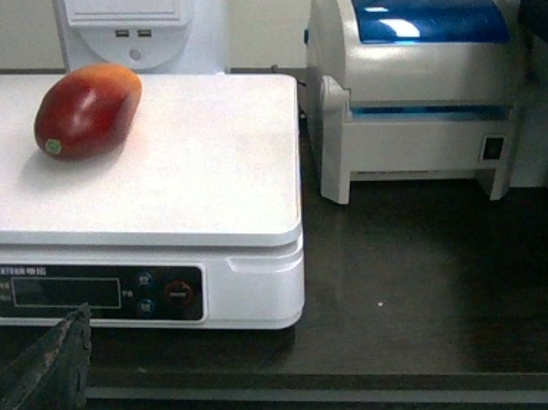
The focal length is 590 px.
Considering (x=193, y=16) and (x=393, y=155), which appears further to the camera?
(x=193, y=16)

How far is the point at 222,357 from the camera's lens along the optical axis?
0.385 m

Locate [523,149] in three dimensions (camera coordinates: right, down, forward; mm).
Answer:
(225, -50, 535)

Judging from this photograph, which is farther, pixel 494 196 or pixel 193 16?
pixel 193 16

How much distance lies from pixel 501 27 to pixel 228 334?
0.331 meters

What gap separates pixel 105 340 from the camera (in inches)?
15.56

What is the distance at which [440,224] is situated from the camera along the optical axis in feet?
1.707

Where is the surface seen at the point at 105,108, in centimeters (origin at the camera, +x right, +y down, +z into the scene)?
(-11.7, -6.7, 41.0)

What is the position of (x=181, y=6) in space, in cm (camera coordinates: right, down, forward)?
(-9.4, -20.1, 59.5)

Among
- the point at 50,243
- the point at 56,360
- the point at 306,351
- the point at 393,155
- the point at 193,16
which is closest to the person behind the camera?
the point at 56,360

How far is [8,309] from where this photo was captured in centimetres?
36.8

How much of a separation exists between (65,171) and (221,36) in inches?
12.01

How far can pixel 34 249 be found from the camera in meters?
0.362

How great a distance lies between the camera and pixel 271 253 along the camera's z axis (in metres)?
0.365

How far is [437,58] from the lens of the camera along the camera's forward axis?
18.93 inches

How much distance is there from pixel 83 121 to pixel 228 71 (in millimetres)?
331

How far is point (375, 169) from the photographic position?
1.723ft

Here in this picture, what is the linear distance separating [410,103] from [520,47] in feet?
0.323

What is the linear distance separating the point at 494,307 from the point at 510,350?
1.63 inches

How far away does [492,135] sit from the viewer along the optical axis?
1.676ft

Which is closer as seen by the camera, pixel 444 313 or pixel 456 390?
pixel 456 390

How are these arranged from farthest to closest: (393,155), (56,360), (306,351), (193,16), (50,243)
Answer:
(193,16), (393,155), (306,351), (50,243), (56,360)

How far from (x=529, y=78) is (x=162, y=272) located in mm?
343
